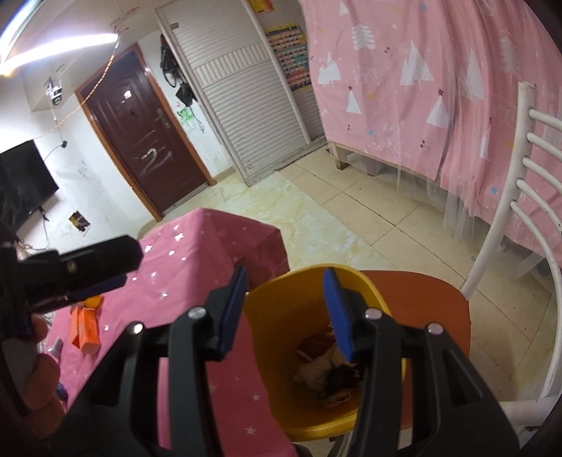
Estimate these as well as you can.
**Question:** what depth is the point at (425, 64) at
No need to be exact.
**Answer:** about 0.58 m

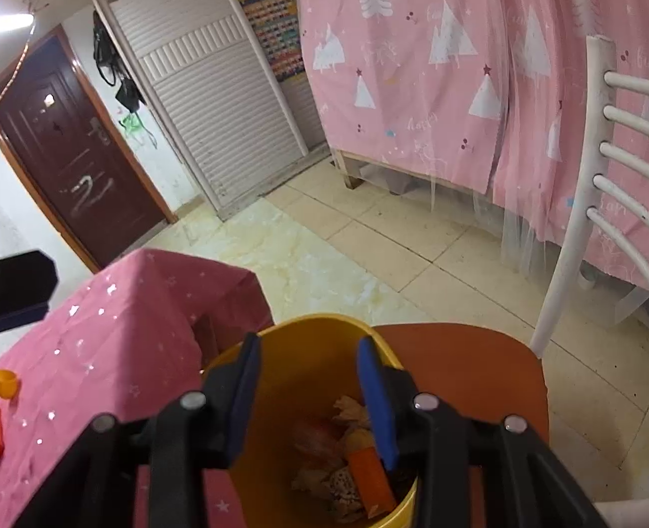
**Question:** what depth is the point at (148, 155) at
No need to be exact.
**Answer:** about 2.00 m

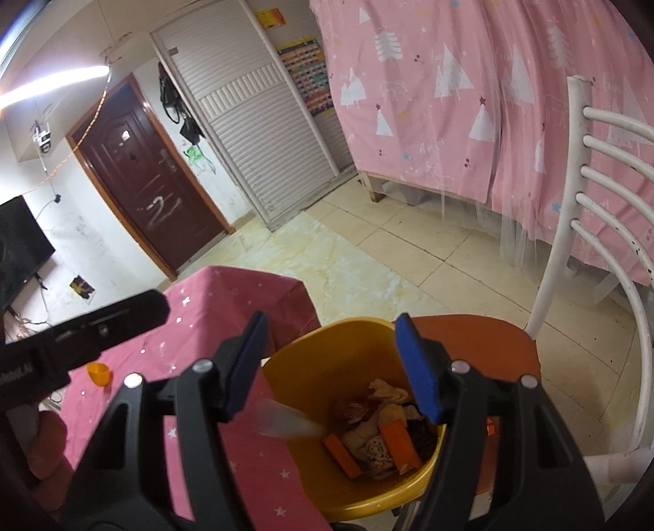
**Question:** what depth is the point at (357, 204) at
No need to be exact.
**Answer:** about 1.80 m

